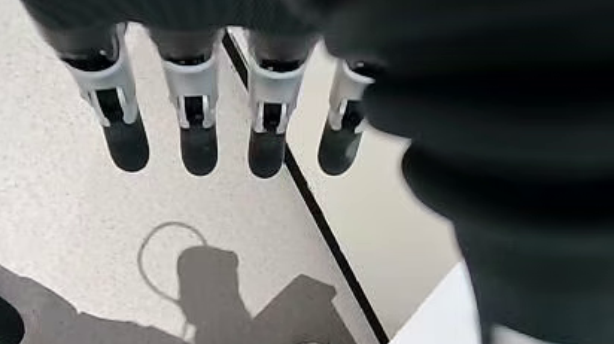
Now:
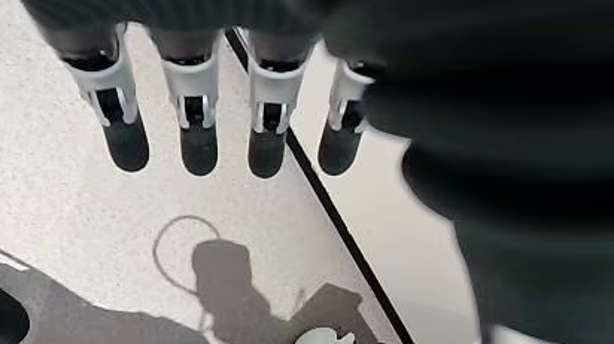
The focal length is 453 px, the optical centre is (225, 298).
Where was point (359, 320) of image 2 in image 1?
[347, 336]
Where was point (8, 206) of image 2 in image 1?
[9, 213]
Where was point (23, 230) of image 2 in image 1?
[22, 237]
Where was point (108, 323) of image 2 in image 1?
[101, 332]
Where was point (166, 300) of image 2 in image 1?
[160, 311]
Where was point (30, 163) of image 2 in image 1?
[33, 172]
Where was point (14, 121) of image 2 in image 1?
[19, 131]
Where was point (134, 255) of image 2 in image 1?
[131, 266]
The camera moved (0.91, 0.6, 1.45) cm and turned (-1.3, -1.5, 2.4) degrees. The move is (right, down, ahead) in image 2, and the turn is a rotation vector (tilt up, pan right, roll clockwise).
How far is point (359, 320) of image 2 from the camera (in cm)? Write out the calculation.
In image 1: (347, 336)
Lens distortion: small
With the camera's turn undone = (347, 336) rotated by (1.3, 1.5, -2.4) degrees = (361, 320)
Shift in x = 361 − 359 = 2 px, too small to triangulate
Depth ≈ 87.9 cm
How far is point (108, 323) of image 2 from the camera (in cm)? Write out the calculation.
In image 1: (101, 332)
Lens distortion: small
With the camera's turn undone = (101, 332) rotated by (1.3, 1.5, -2.4) degrees = (115, 326)
Shift in x = 115 − 108 = 7 px, too small to triangulate
Depth ≈ 69.5 cm
